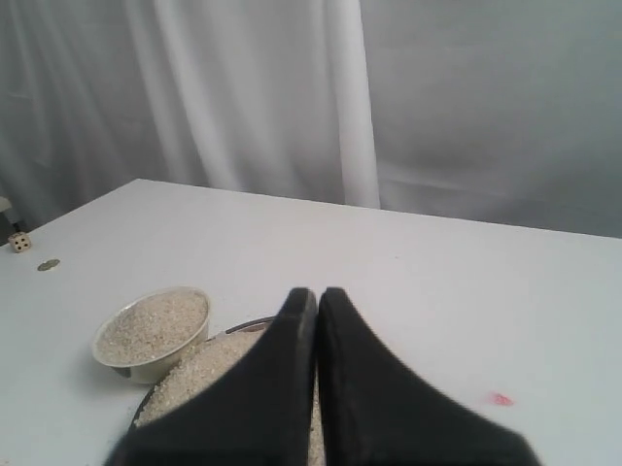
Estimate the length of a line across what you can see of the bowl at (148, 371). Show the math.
Physical size: about 12.5 cm
Edge pixels: (111, 369), (199, 290)
Size in the image = sqrt((199 - 111)^2 + (369 - 290)^2) = 118 px
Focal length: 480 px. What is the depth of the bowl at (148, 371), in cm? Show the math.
Depth = focal length * physical size / size in the image = 480 * 12.5 / 118 = 50.8 cm
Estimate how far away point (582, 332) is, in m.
0.47
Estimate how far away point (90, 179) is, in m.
1.39
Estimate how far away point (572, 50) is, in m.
0.63
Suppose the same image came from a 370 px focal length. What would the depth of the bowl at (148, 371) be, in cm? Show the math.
Depth = focal length * physical size / size in the image = 370 * 12.5 / 118 = 39.2 cm
